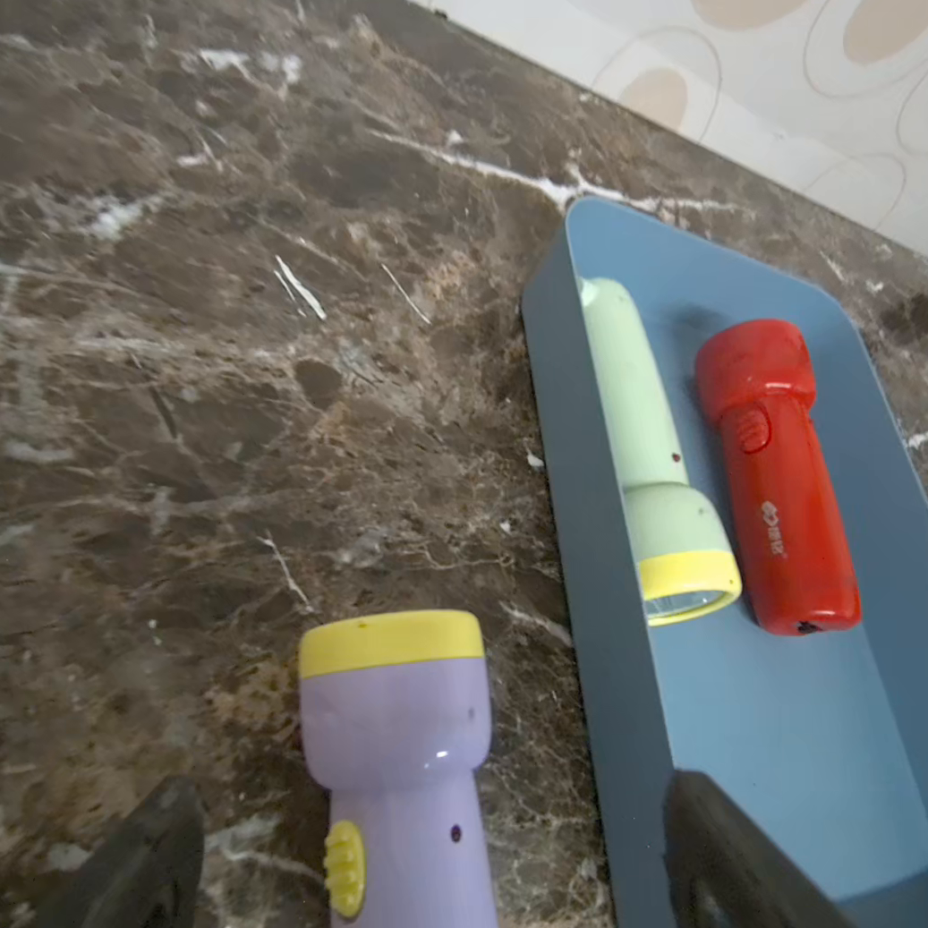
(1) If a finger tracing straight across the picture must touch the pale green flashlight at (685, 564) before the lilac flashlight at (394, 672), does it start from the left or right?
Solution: right
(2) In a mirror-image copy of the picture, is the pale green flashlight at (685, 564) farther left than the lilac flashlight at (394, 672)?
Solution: yes
